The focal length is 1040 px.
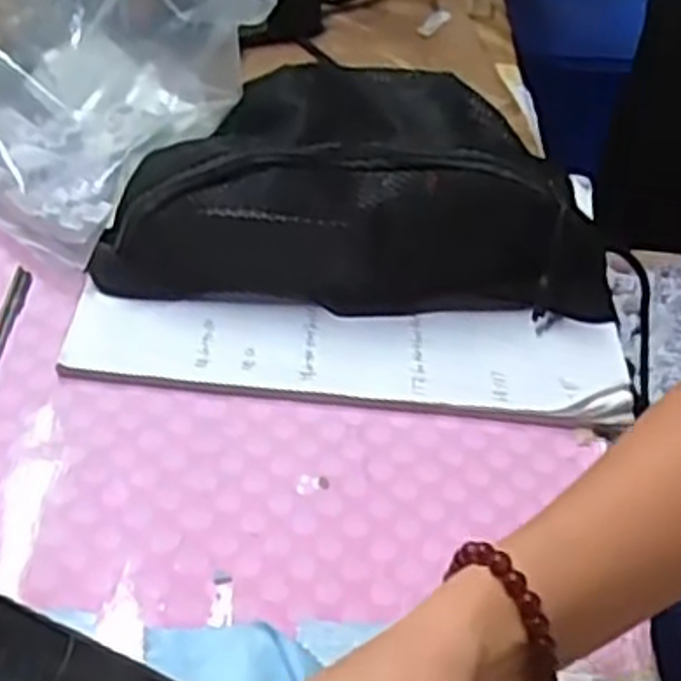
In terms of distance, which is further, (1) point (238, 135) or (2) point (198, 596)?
(1) point (238, 135)

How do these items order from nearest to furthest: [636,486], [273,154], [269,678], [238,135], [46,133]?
[636,486], [269,678], [273,154], [238,135], [46,133]

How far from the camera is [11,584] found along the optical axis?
0.45m

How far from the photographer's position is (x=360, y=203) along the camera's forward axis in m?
0.55

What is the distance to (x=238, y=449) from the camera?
1.682 ft

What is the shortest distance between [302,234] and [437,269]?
7.5cm

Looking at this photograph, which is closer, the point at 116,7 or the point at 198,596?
the point at 198,596

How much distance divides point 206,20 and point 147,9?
0.03 meters

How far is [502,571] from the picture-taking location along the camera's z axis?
340mm

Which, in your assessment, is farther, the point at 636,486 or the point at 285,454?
the point at 285,454

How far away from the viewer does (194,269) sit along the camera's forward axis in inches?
22.83

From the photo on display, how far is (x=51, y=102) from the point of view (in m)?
0.67

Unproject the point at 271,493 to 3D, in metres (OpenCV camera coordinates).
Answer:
(-0.033, 0.073, 0.495)

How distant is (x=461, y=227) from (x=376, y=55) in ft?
1.15

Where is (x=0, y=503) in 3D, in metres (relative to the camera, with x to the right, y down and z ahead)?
(-0.154, 0.074, 0.478)

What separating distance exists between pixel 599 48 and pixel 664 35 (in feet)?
4.52

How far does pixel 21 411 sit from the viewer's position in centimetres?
51.9

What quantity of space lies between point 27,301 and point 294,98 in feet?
0.62

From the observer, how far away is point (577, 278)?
578mm

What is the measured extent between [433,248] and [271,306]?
0.10 meters

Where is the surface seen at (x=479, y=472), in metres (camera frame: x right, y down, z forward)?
(0.068, 0.065, 0.511)

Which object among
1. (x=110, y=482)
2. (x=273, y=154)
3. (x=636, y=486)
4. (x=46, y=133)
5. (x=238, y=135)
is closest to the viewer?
(x=636, y=486)

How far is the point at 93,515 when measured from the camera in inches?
18.84
